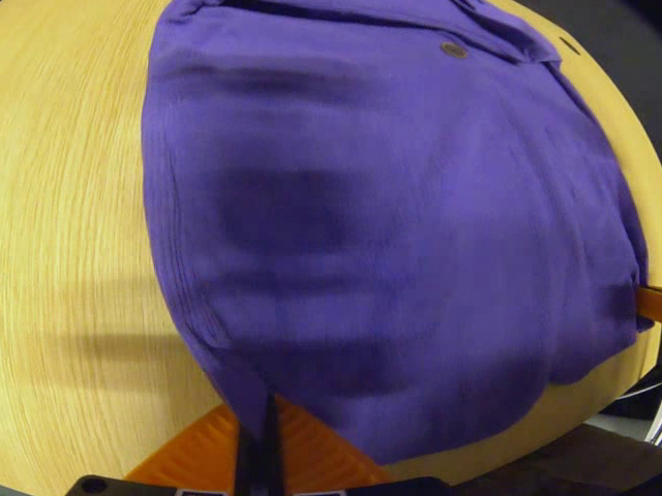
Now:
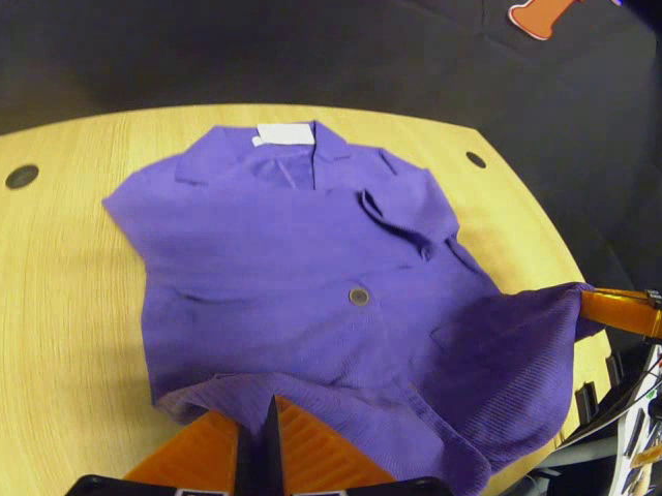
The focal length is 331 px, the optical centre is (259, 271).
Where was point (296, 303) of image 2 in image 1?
[371, 37]
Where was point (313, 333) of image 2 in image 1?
[394, 65]
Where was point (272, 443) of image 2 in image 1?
on the gripper
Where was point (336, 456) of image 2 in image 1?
on the gripper
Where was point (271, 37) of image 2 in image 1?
out of view
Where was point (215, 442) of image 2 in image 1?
on the gripper
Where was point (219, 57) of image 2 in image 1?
out of view
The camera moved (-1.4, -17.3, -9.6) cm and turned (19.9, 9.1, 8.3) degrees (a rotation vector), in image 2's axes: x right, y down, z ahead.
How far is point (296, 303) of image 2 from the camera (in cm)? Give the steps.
In image 1: (371, 37)
Lens distortion: too large to triangulate
Estimated depth ≈ 34.4 cm
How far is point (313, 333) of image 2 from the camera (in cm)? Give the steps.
In image 1: (394, 65)
Lens distortion: too large to triangulate
Estimated depth ≈ 32.7 cm
